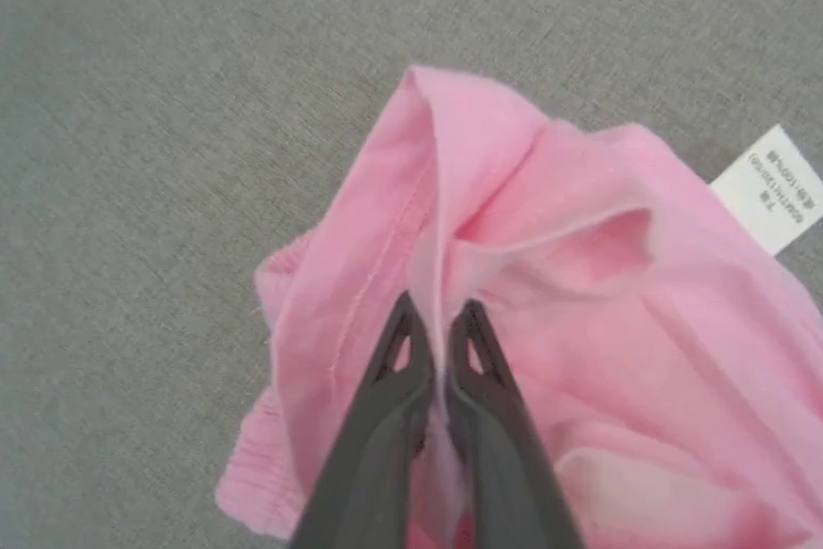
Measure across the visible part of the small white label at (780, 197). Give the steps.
True span ≈ 2.8 cm
Opposite edges: (742, 152), (807, 230)
Apparent span = √((807 - 742)² + (230 - 152)²) = 102 px
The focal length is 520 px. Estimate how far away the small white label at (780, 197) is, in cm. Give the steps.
Depth = focal length · true span / apparent span = 520 · 2.8 / 102 = 14.3 cm
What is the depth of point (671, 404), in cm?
12.5
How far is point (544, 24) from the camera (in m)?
0.174
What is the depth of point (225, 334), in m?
0.176
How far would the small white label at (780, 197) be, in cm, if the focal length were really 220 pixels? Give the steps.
Depth = focal length · true span / apparent span = 220 · 2.8 / 102 = 6.0 cm
